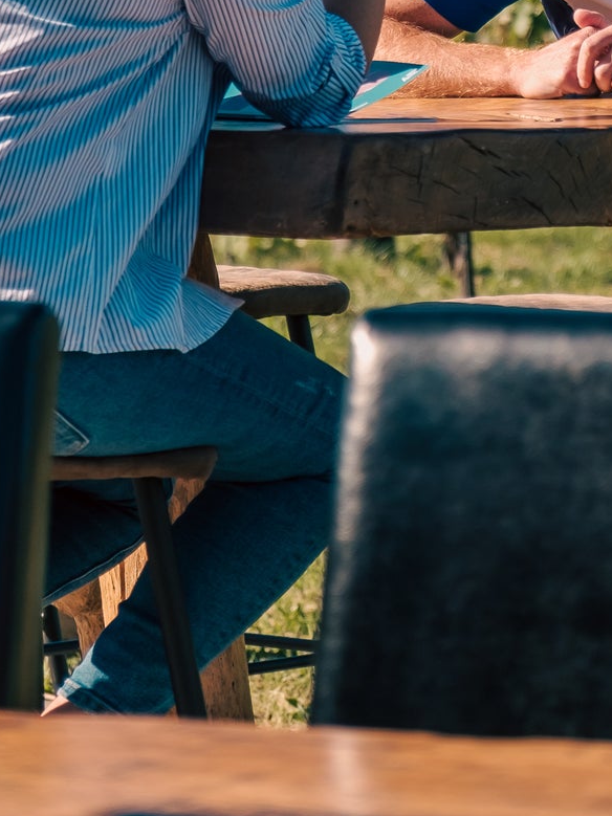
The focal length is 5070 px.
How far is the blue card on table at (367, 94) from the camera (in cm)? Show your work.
Opposite edges: (218, 106), (418, 76)
True size: about 21.5 cm
Size in the image = sqrt((418 - 218)^2 + (106 - 76)^2) = 202 px
Depth = focal length * true size / size in the image = 5070 * 21.5 / 202 = 539.6 cm
